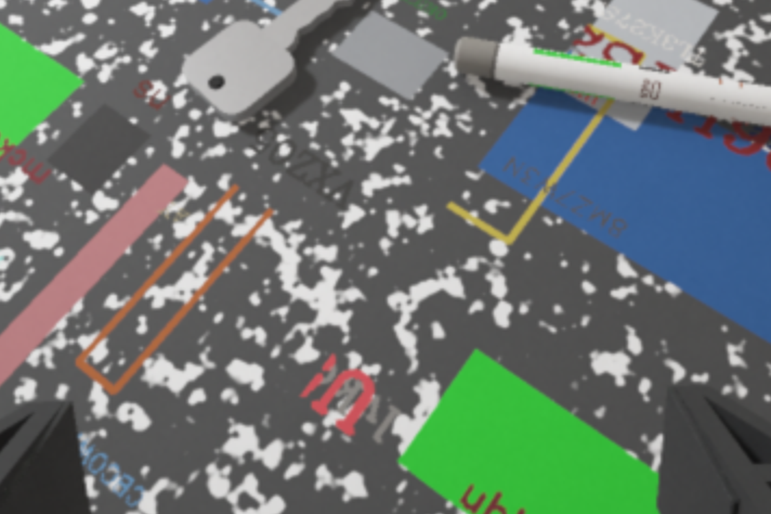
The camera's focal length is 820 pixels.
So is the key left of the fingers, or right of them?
Left.
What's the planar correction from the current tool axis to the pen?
6.0 cm right and 2.2 cm up.
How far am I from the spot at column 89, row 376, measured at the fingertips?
9.0 cm.
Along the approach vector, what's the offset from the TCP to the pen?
9.2 cm.
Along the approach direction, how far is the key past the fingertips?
11.1 cm.
